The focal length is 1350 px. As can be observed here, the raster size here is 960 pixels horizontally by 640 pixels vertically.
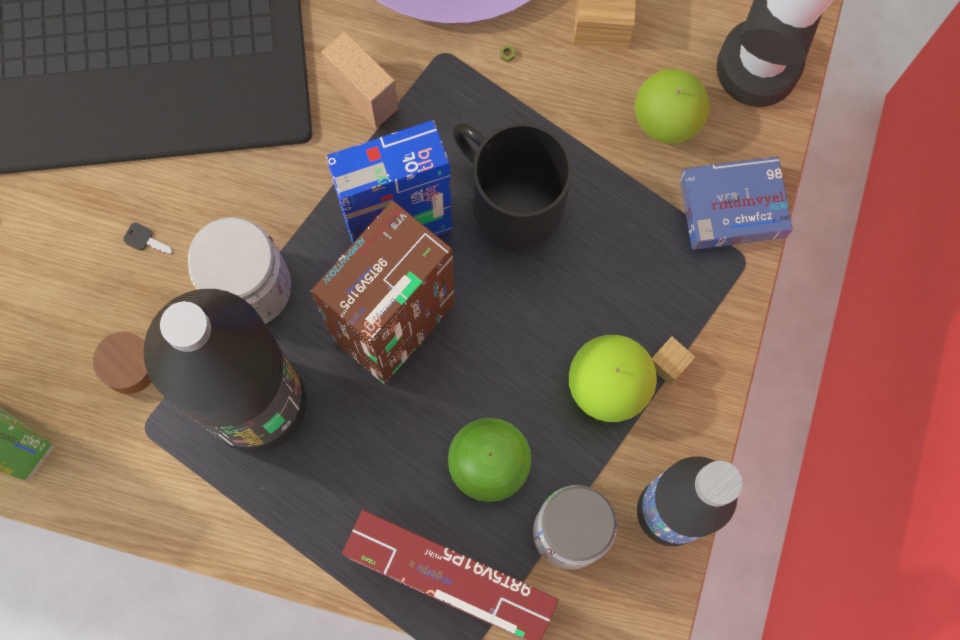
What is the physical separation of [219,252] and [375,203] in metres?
0.140

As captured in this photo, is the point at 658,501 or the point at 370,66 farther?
the point at 370,66

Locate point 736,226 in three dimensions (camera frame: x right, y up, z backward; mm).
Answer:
(226, 82, -1193)

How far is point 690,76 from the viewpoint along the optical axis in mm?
1197

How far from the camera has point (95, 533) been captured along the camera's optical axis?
115.5 centimetres

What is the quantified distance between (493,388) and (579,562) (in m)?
0.190

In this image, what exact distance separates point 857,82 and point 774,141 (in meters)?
0.875

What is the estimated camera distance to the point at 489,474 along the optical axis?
1.106 m

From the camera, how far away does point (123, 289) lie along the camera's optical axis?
1.203 metres

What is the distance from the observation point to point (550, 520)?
3.453ft

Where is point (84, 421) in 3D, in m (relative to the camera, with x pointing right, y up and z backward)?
(-0.344, -0.088, -1.176)

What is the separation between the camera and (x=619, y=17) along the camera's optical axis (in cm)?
121.1

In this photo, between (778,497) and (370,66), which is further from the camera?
(778,497)

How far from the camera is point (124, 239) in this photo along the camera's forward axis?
120.9 cm

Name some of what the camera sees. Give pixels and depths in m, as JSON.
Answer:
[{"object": "jar", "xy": [241, 264], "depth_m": 1.104}]

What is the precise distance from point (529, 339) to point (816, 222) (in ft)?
3.042

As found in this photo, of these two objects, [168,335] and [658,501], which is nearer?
[168,335]

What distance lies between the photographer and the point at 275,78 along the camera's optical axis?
1.236 metres
